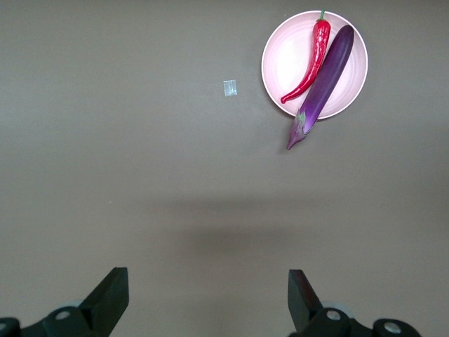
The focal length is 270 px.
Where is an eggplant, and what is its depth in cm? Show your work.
Location: (321, 88)
Opposite edges: (292, 147), (352, 27)
Apparent size = √((352 − 292)² + (147 − 27)²) = 134 px
Physical size ≈ 24.2 cm
Distance from the camera = focal length × physical size / apparent size = 270 × 24.2 / 134 = 48.8 cm
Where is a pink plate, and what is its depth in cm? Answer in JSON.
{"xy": [287, 50], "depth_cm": 52.3}
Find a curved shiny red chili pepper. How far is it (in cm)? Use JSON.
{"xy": [321, 28], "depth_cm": 49.5}
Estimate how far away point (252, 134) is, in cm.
55.1
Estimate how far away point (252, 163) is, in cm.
55.8
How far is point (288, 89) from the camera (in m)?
0.532
